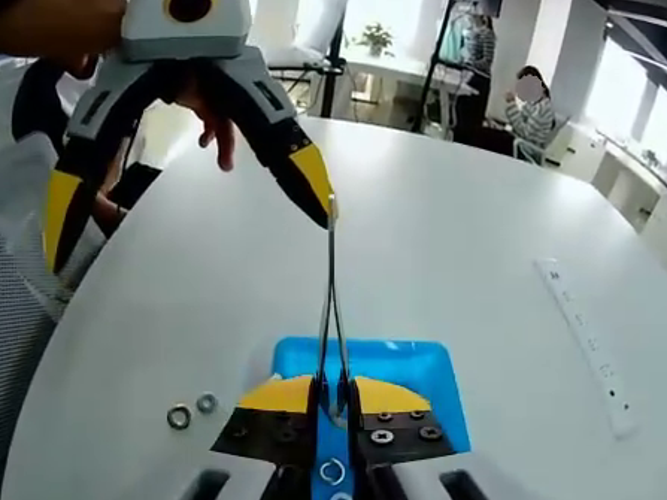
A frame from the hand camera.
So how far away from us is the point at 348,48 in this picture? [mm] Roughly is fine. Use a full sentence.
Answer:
The camera sees the point at 348,48 at a depth of 2622mm.
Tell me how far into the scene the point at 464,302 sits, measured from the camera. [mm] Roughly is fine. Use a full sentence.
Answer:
The distance between the lens and the point at 464,302 is 322mm.
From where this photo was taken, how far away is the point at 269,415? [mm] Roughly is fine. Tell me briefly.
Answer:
The point at 269,415 sits 80mm from the camera.
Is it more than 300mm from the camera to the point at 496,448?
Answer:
Nope
